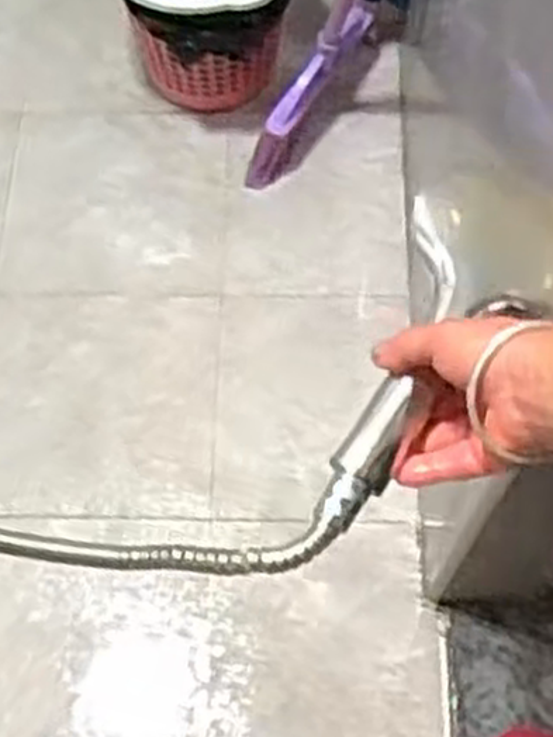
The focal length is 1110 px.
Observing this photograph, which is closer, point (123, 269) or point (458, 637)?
point (458, 637)

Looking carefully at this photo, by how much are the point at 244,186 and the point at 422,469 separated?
0.970m

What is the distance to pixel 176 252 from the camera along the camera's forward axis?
1453 mm

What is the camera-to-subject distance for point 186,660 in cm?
127.7

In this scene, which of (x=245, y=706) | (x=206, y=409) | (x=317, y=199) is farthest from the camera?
(x=317, y=199)

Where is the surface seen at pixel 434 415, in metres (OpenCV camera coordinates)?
(0.086, 0.025, 0.612)

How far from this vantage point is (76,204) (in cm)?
145.8

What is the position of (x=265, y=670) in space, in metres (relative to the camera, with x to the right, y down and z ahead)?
(-0.013, 0.333, 1.264)

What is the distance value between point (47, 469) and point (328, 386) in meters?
0.355

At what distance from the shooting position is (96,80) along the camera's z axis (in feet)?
5.200

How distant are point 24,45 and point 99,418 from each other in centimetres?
58.4

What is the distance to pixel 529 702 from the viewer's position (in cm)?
123.4

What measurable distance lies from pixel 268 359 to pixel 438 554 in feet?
1.070

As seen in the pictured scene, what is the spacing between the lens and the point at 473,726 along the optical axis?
3.993ft

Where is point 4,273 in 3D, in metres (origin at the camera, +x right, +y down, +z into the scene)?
(-0.352, -0.124, 1.431)

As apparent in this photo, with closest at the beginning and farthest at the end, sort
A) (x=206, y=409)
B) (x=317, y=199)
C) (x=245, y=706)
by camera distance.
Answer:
(x=245, y=706), (x=206, y=409), (x=317, y=199)

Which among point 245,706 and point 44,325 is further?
point 44,325

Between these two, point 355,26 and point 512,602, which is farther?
point 355,26

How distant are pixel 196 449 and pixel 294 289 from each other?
25.4 centimetres

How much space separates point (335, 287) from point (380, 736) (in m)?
0.547

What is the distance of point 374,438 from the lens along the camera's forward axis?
0.597m

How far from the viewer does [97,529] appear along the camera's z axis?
1.313 metres

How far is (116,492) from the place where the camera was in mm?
1325
